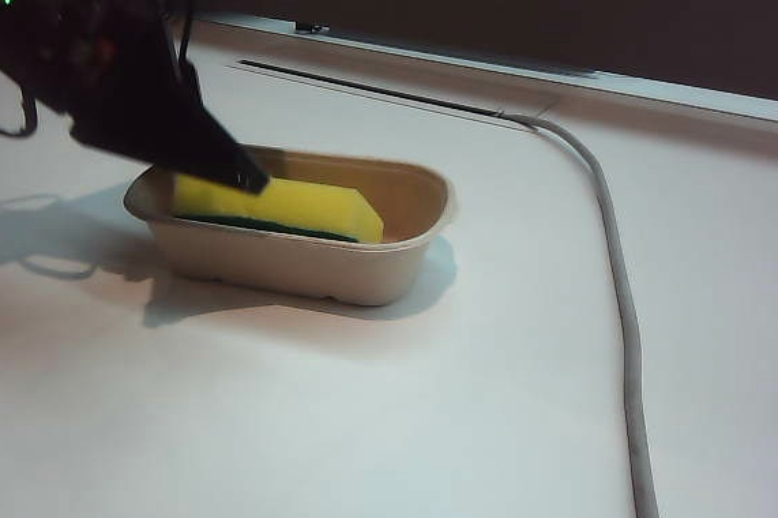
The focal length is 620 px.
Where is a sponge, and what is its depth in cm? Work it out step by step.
Position in the image: (292, 207)
Edge pixels: (175, 191), (380, 218)
Span in the image = sqrt((380 - 175)**2 + (218 - 191)**2) = 207 px
Real span ~ 11.7 cm
Depth = focal length * real span / span in the image = 620 * 11.7 / 207 = 35.0 cm
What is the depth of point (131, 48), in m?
0.270
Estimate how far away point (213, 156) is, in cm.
30.0
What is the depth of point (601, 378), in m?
0.306
